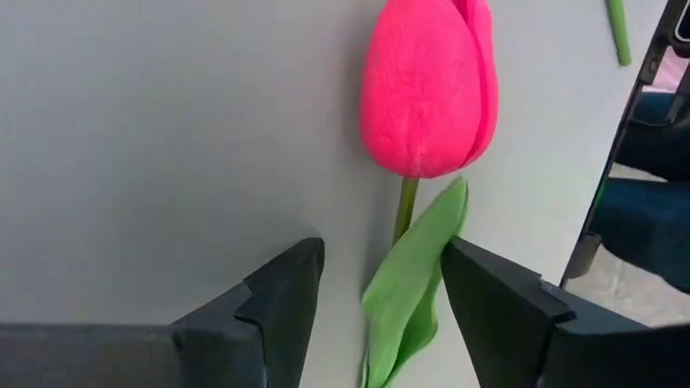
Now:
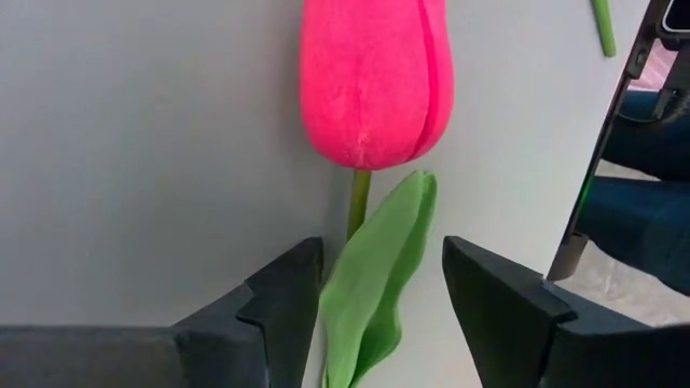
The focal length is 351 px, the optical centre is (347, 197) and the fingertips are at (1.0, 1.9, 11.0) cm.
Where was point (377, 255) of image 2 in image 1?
[423, 255]
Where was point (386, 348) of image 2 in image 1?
[422, 341]
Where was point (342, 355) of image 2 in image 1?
[388, 346]
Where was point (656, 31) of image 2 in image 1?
[668, 40]
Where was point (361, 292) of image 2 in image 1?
[404, 290]
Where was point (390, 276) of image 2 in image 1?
[431, 276]
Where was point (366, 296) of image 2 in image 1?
[408, 294]
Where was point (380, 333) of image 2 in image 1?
[418, 327]
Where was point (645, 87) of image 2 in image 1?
[661, 88]
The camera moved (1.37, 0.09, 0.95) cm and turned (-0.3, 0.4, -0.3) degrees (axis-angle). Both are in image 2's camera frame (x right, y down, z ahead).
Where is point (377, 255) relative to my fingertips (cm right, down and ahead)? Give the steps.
Same point in image 1: (423, 255)
Lens distortion: small
With the camera's turn undone = (423, 255) rotated by (0.3, -0.4, 0.3) degrees = (420, 253)
Shift in x = 420 - 377 = 43 px
Pixels from centre = 420 - 347 = 73 px
Depth = (focal length * move right - pixels from centre * move ahead) / shift = (351 * 1.37 - 73 * 0.95) / 43 = (480.87 - 69.35) / 43 = 411.52 / 43 = 9.6 cm
Right of the camera = (x - centre x) * depth / focal length = (377 - 347) * 9.6 / 351 = 0.8 cm
Down from the camera = (y - centre y) * depth / focal length = (255 - 197) * 9.6 / 351 = 1.6 cm
From the fingertips = (right, down, depth) - fingertips = (0.8, 1.6, 9.6) - (1.0, 1.9, 11.0) = (-0.2, -0.3, -1.4) cm
Between the fingers? yes
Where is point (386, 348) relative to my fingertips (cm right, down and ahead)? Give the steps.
Same point in image 1: (422, 341)
Lens distortion: small
With the camera's turn undone = (422, 341) rotated by (0.3, -0.4, 0.3) degrees = (419, 339)
Shift in x = 419 - 386 = 33 px
Pixels from centre = 419 - 347 = 72 px
Depth = (focal length * move right - pixels from centre * move ahead) / shift = (351 * 1.37 - 72 * 0.95) / 33 = (480.87 - 68.4) / 33 = 412.47 / 33 = 12.5 cm
Right of the camera = (x - centre x) * depth / focal length = (386 - 347) * 12.5 / 351 = 1.4 cm
Down from the camera = (y - centre y) * depth / focal length = (348 - 197) * 12.5 / 351 = 5.4 cm
From the fingertips = (right, down, depth) - fingertips = (1.4, 5.4, 12.5) - (1.0, 1.9, 11.0) = (0.4, 3.5, 1.5) cm
Between the fingers? no
